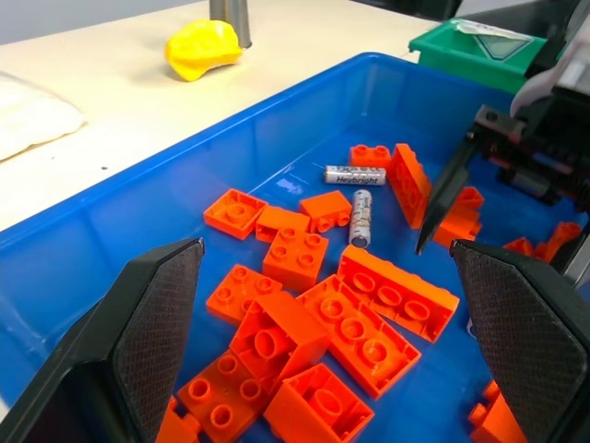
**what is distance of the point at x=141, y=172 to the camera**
about 0.186 m

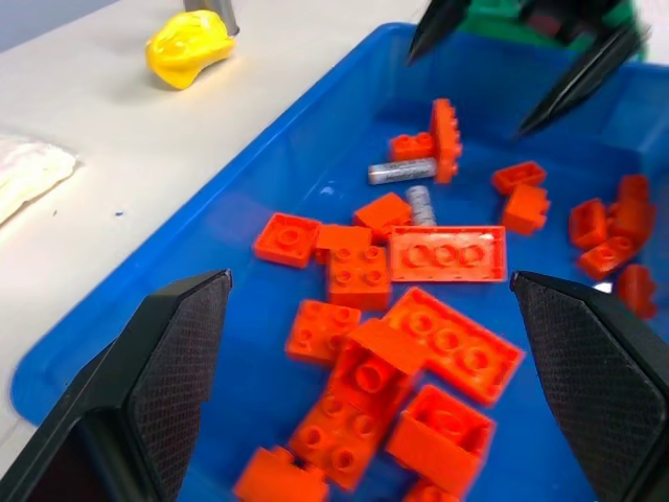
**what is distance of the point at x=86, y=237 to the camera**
about 0.269 m

